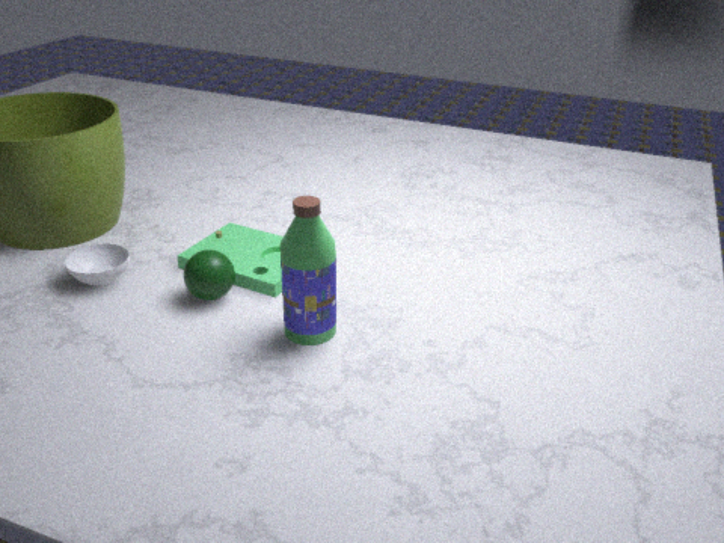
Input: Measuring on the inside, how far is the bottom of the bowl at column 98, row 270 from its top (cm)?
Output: roughly 2.6 cm
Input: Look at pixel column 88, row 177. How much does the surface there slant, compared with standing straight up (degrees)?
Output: roughly 5°
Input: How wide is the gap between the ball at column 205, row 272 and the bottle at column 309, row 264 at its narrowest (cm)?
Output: roughly 8.7 cm
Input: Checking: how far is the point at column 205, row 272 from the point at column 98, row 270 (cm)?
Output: roughly 18.4 cm
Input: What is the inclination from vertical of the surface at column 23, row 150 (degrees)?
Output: roughly 1°
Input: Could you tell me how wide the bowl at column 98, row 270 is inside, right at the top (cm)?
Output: roughly 7.8 cm
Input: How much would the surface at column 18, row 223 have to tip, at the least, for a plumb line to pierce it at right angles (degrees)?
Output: roughly 77°
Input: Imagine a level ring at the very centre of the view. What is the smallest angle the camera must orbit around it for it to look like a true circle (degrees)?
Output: roughly 60°
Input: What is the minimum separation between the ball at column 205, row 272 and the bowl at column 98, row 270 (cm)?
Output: roughly 8.6 cm
